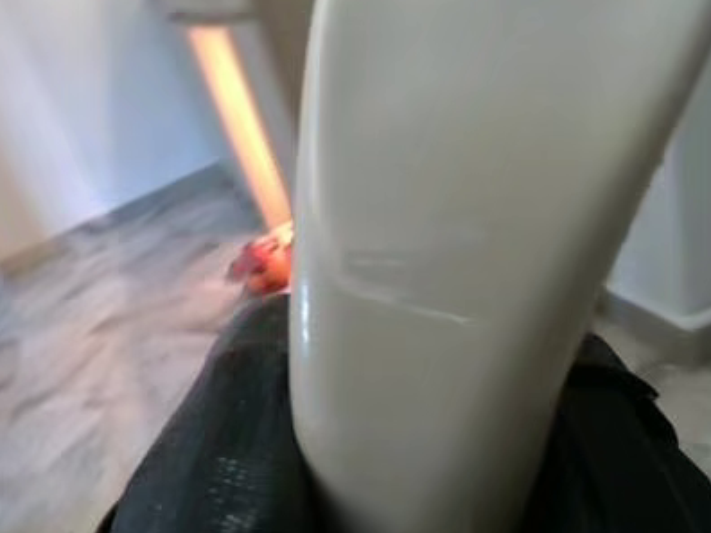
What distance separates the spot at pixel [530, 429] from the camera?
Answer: about 6.1 cm
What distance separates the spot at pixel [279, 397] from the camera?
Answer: about 6.4 cm
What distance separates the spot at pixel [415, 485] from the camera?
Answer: about 6.0 cm
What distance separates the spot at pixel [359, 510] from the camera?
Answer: about 6.2 cm
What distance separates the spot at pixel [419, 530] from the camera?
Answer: about 6.2 cm
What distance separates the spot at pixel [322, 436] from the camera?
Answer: about 6.1 cm
